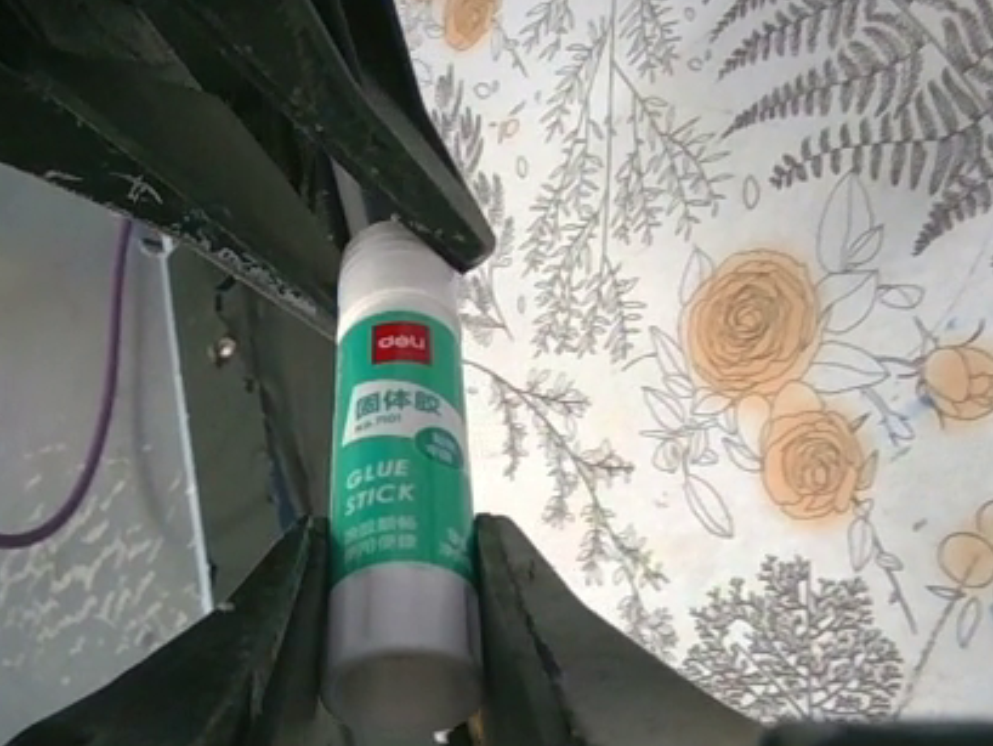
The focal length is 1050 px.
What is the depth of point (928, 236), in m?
0.241
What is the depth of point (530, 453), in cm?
32.6
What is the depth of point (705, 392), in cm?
28.1
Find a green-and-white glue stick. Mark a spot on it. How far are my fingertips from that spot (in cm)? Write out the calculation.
Where the fingertips would meet: at (404, 535), depth ≈ 14.9 cm
Green-and-white glue stick: at (404, 686), depth ≈ 11.9 cm
Ahead = object depth − fingertip depth = 11.9 − 14.9 = -3.0 cm
Right of the fingertips ≈ 0.0 cm
Down from the fingertips ≈ 1.4 cm
Distance = √(ahead² + right² + down²) = √((-3.0)² + 0.0² + 1.4²) = 3.3 cm
